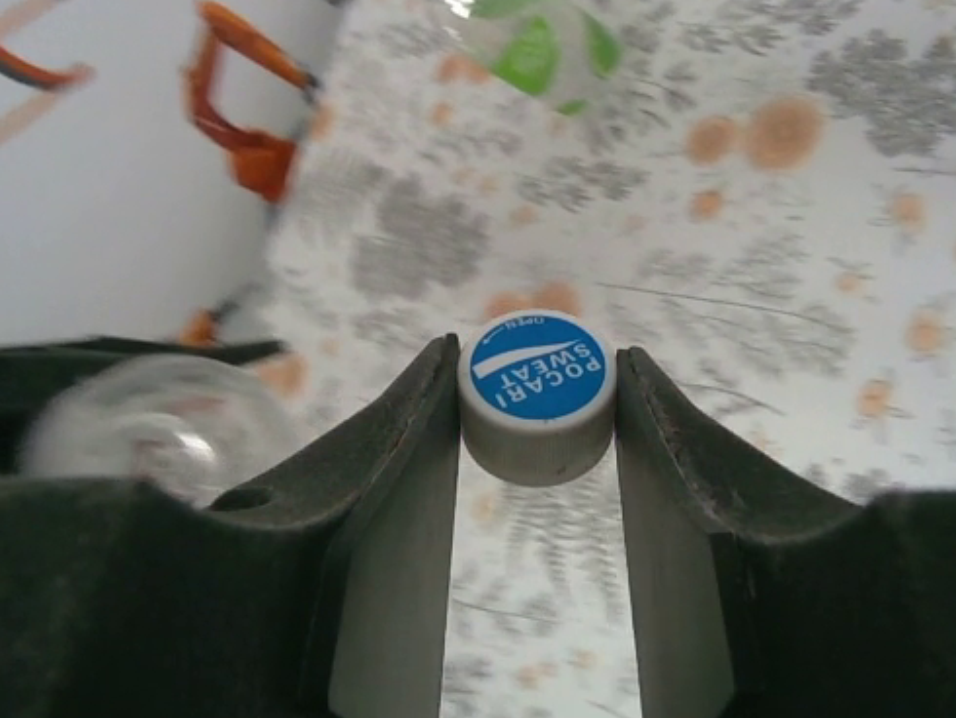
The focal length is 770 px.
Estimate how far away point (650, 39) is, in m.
0.474
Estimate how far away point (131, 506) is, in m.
0.034
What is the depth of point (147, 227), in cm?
70.4
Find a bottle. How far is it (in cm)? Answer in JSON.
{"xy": [500, 10], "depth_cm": 40.0}
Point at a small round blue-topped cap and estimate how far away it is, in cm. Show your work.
Pixel: (535, 369)
Edge pixels: (536, 311), (536, 484)
Size in the image = 484 - 311 = 173 px
Real size ~ 3.0 cm
Depth = focal length * real size / size in the image = 770 * 3.0 / 173 = 13.4 cm
